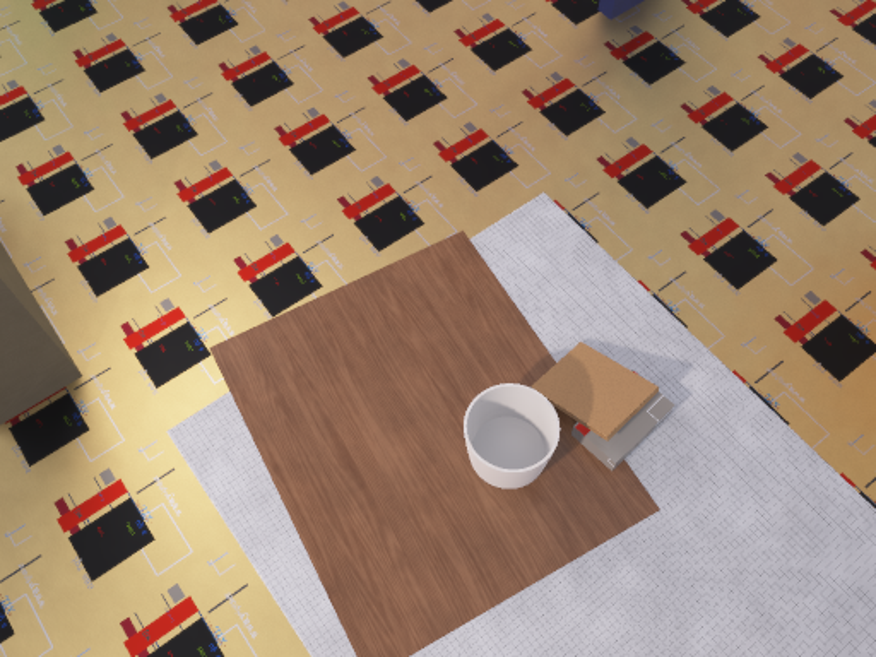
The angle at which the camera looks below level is 60 degrees.
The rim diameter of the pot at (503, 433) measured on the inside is 0.11 meters.
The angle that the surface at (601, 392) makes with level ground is 19 degrees.
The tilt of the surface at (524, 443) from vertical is 90 degrees.
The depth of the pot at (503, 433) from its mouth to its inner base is 0.08 meters.
